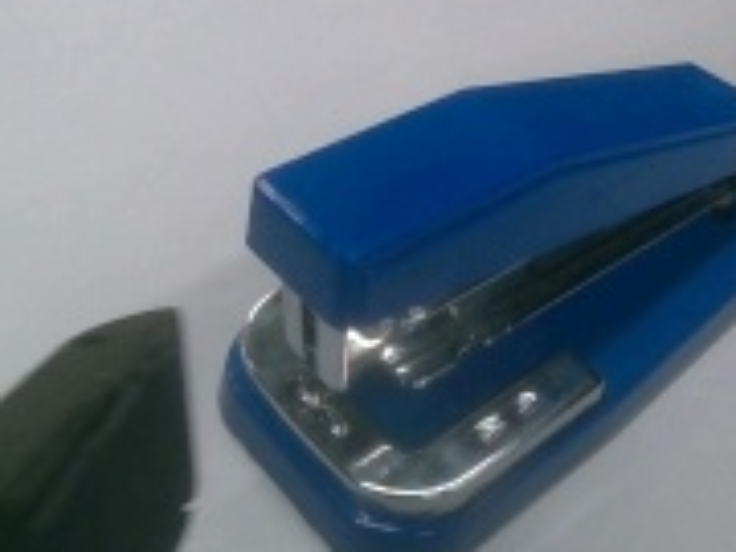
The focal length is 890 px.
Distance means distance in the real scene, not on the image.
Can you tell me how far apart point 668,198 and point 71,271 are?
0.123m

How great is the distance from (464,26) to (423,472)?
0.161 meters

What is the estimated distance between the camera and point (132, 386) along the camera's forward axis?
0.075 metres

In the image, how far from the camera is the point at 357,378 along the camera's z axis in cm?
14.2

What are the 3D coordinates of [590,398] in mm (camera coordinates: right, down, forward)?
(39, 22, 152)

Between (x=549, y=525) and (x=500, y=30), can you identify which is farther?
(x=500, y=30)

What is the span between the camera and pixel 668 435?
0.161 m

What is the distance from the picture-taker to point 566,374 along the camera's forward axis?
0.152 meters

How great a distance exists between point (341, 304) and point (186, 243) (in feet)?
0.292

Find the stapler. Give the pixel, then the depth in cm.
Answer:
(521, 292), 15.1 cm

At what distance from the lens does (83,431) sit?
0.067m

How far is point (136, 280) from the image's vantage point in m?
0.187

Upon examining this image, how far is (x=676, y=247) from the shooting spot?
174mm

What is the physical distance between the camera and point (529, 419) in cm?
14.6

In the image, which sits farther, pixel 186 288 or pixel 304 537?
pixel 186 288

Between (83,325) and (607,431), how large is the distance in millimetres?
103

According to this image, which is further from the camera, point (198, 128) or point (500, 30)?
point (500, 30)

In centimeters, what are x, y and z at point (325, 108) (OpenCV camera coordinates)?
(-1.1, -4.3, 23.1)
